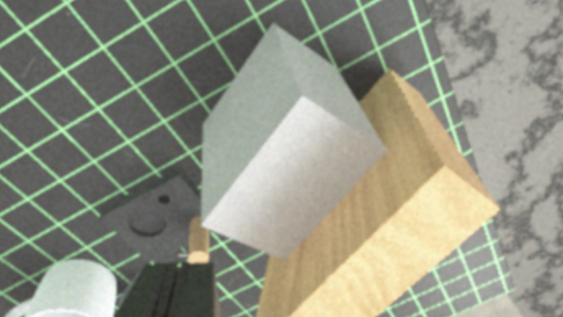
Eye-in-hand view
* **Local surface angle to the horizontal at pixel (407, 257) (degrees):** 17 degrees
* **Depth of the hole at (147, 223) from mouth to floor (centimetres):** 0.7 cm
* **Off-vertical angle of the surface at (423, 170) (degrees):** 16 degrees
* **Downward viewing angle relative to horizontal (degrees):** 56 degrees
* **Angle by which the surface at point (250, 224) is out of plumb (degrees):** 90 degrees
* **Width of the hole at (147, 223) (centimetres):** 3.4 cm
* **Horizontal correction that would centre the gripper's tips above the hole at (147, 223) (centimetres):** 21.0 cm
